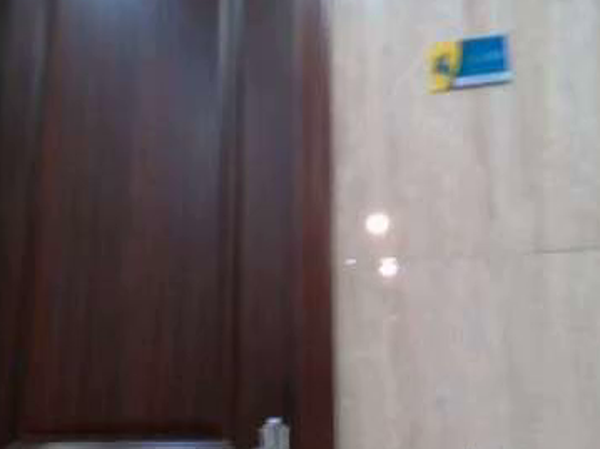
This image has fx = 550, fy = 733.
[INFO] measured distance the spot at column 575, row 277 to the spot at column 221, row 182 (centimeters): 58
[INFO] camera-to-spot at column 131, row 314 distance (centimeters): 93
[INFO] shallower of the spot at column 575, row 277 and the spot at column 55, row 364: spot at column 575, row 277
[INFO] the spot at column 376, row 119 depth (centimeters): 85
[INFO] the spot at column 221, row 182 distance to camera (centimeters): 96
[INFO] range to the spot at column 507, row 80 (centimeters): 84
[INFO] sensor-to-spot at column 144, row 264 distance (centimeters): 95
